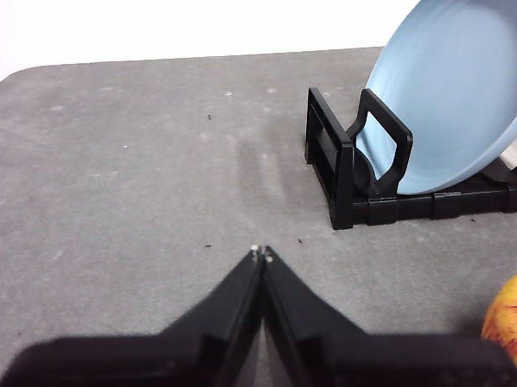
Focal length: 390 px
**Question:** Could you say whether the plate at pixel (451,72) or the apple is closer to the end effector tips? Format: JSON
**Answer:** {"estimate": "apple"}

